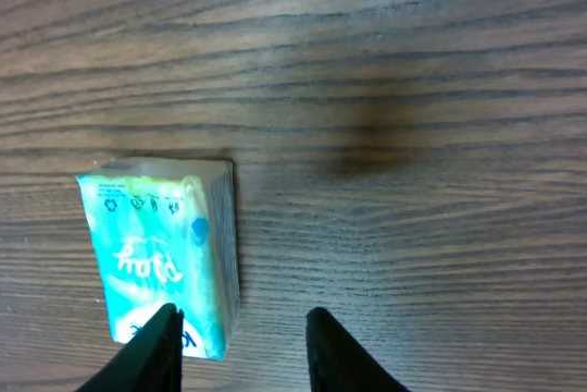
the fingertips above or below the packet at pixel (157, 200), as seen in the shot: below
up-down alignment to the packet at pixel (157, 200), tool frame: 21 mm up
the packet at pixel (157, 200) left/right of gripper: left
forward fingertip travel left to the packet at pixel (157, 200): 33 mm
